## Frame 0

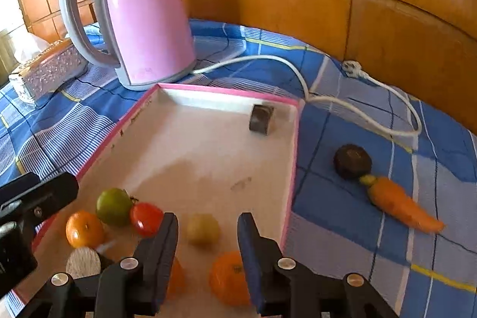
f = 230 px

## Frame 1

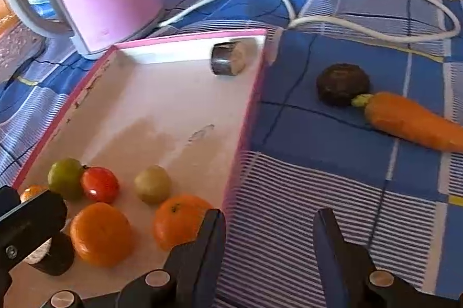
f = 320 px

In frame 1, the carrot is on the right.
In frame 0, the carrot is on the right.
